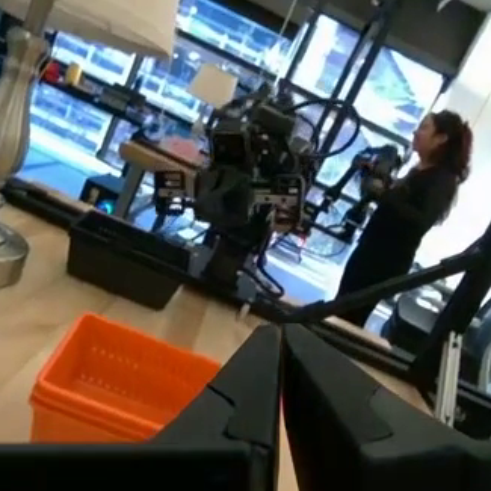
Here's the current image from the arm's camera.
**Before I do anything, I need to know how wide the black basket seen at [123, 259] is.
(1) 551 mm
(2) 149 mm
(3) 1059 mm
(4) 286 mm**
(2) 149 mm

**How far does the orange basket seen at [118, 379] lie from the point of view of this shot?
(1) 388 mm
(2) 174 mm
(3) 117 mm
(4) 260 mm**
(1) 388 mm

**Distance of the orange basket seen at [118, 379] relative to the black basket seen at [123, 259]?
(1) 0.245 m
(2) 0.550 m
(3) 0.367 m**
(1) 0.245 m

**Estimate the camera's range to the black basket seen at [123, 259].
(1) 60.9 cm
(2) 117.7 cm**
(1) 60.9 cm

